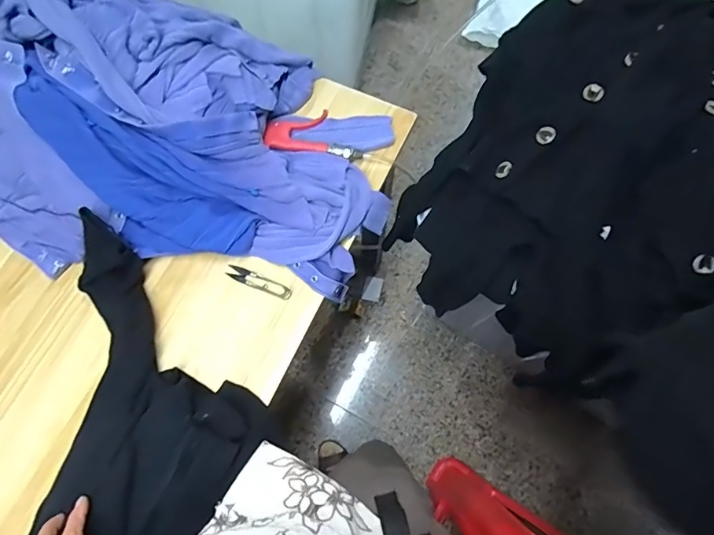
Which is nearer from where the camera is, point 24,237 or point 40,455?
point 40,455

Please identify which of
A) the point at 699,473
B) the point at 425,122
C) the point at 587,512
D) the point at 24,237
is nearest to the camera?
the point at 699,473

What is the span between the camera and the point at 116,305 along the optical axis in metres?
0.62

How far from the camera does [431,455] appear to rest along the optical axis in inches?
49.13

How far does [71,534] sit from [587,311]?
687 mm

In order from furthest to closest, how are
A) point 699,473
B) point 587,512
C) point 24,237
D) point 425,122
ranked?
point 425,122 > point 587,512 > point 24,237 > point 699,473

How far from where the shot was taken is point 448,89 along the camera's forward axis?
1609 millimetres

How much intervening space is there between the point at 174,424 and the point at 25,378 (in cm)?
25.2

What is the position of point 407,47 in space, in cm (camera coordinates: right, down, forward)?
(19.0, -82.3, 169.0)

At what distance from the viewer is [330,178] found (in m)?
0.68

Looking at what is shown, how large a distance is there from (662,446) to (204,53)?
2.264 ft

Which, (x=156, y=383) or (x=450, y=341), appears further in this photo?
(x=450, y=341)

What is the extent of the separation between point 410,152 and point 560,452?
102.0 centimetres

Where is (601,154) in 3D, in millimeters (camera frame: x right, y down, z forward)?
(351, -162, 649)

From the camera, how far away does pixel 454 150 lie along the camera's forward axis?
742 millimetres

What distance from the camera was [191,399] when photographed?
568 millimetres

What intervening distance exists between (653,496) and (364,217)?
1.565ft

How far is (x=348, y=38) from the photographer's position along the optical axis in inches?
45.47

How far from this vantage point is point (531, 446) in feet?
4.07

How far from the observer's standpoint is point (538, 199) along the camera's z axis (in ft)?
2.25

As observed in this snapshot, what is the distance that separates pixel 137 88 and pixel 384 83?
1.16 m

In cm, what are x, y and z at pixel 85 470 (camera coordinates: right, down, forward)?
(-32.3, 24.1, 53.7)

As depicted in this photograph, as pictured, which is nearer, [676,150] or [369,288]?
[676,150]
